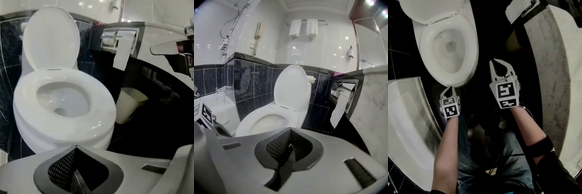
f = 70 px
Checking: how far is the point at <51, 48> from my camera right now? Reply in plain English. The camera is 0.370m from the point at <51, 48>.
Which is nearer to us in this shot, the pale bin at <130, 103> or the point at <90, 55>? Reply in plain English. Going with the pale bin at <130, 103>.
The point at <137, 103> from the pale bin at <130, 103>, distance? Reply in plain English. Close to 0.057m.
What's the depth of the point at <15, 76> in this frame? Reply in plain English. Roughly 0.432m.
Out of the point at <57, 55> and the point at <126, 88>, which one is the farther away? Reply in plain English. the point at <126, 88>
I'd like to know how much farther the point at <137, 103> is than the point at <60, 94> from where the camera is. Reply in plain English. Roughly 0.199m farther from the camera.
